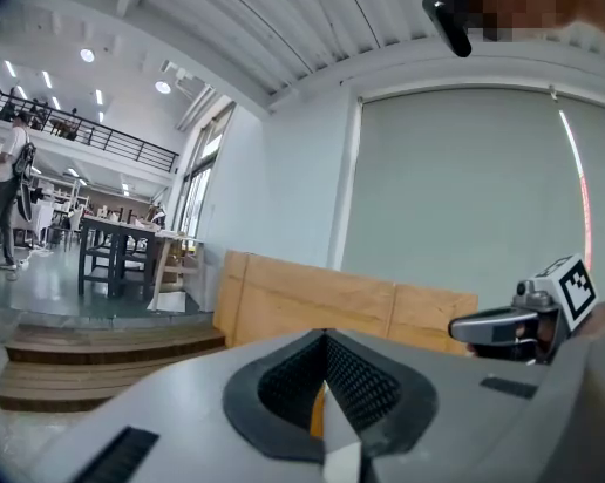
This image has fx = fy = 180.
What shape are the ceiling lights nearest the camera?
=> They are round.
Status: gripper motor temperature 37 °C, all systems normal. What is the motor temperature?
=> 37 °C
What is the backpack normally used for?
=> Carrying belongings
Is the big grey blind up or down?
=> Pulled down
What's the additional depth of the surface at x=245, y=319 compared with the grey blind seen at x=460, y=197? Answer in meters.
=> Approx. 0.64 meters
